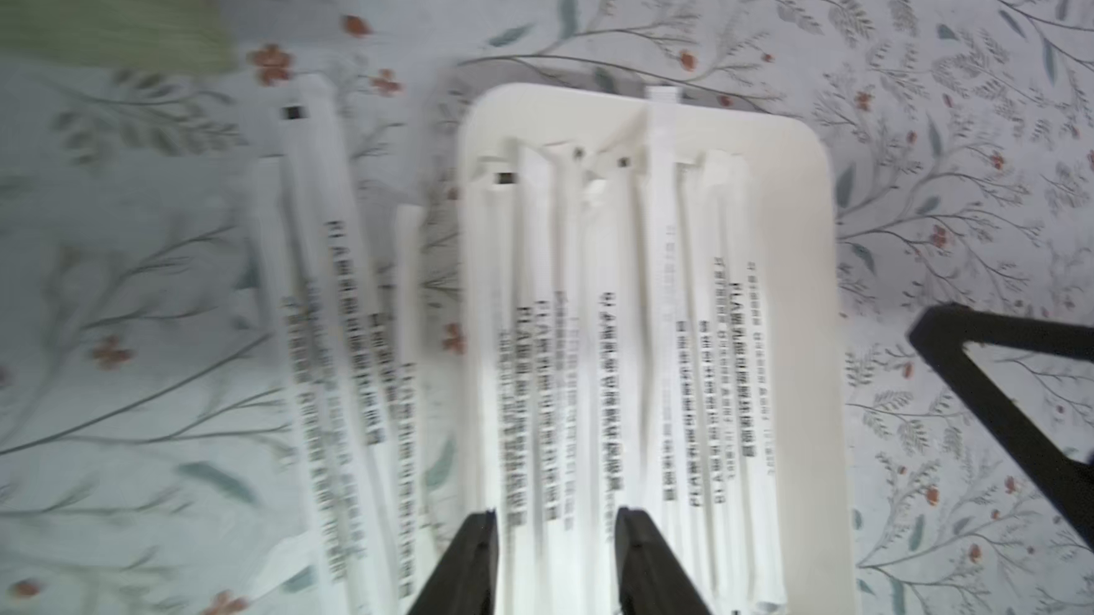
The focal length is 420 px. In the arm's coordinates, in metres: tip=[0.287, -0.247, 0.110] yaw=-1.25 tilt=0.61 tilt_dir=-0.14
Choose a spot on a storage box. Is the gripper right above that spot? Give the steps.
Storage box: pixel (820, 252)
Going straight down, the gripper lands at: (567, 533)
Gap right in the image ≈ 0.152 m
Gap up in the image ≈ 0.078 m
Image right, in the arm's axes = (cos(yaw), sin(yaw)) = (cos(-1.25), sin(-1.25)) = (0.315, -0.949)
Image up, in the arm's axes = (-sin(yaw), cos(yaw)) = (0.949, 0.315)
Move = gap right × image right + gap up × image up = 0.152 × (0.315, -0.949) + 0.078 × (0.949, 0.315) = (0.122, -0.120) m
Goal = tip + move = (0.287, -0.247) + (0.122, -0.120) = (0.409, -0.367) m
Length of the move = √(0.122² + (-0.120)²) = 0.171 m
Lined up (within 0.02 m)? 0.171 ≥ 0.02, so no
